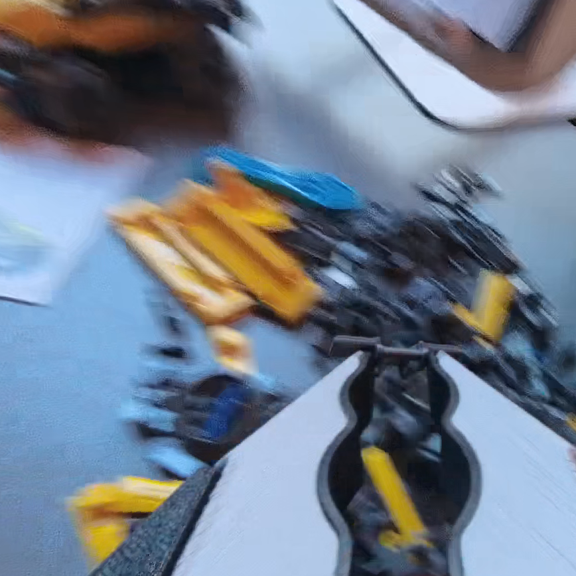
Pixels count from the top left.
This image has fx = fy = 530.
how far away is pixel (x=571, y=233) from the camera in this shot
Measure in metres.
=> approximately 0.326 metres
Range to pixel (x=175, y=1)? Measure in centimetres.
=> approximately 37.3 centimetres
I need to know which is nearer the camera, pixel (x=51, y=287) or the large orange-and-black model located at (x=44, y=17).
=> pixel (x=51, y=287)
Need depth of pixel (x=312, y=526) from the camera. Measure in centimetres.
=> approximately 7.7 centimetres
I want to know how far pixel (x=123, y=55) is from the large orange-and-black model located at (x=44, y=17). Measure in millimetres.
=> approximately 46 millimetres
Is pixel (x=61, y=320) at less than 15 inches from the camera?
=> yes
